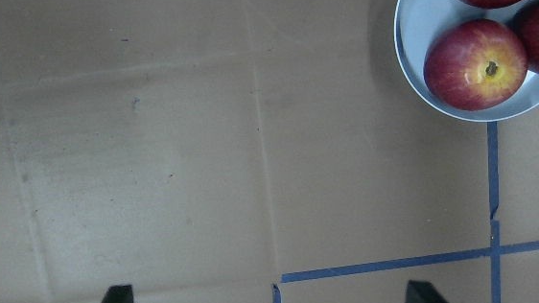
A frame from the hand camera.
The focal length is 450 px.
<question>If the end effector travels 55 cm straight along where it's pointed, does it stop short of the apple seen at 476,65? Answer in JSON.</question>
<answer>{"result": false}</answer>
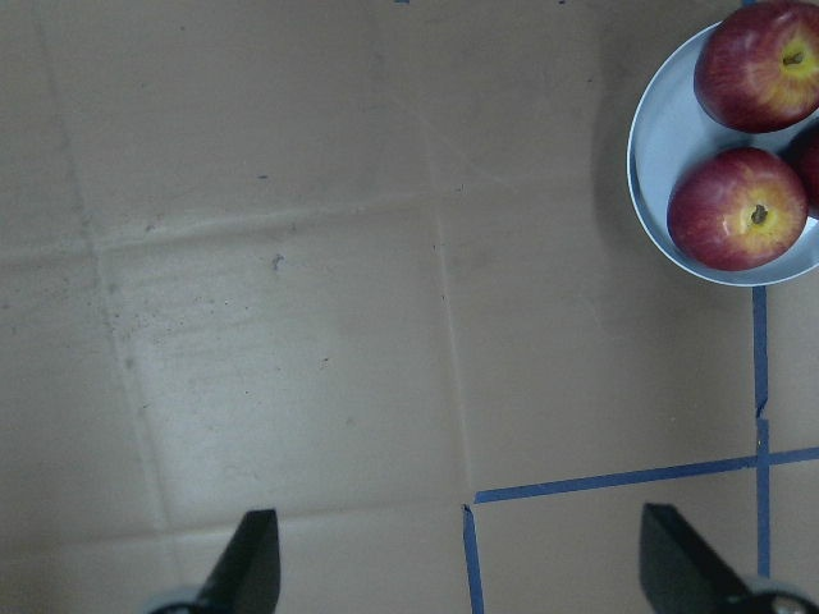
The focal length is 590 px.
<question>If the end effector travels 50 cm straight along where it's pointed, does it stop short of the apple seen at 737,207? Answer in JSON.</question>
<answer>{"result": false}</answer>
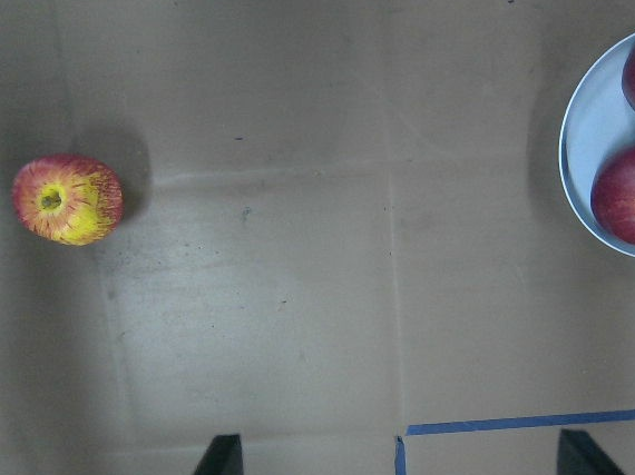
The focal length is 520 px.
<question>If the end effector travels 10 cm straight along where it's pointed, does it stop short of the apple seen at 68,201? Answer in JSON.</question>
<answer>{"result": true}</answer>
